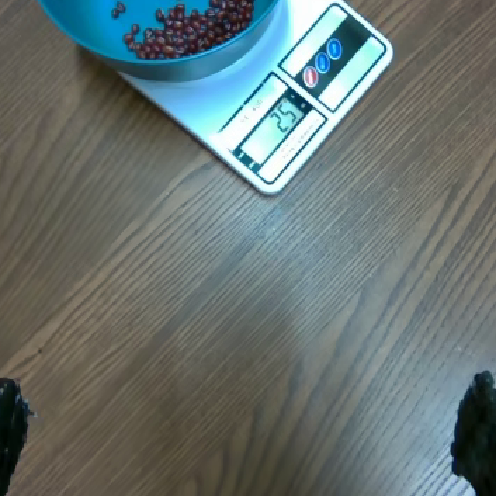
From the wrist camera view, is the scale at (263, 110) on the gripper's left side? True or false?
false
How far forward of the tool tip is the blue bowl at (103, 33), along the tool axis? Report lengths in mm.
284 mm
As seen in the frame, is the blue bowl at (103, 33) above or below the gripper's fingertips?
above
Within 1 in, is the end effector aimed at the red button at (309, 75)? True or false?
false
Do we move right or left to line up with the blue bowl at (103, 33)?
left
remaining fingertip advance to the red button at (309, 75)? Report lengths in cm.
29.4 cm
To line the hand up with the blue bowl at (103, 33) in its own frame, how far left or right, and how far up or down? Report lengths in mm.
left by 103 mm; up by 65 mm
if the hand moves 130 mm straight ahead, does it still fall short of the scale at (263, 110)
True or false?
true
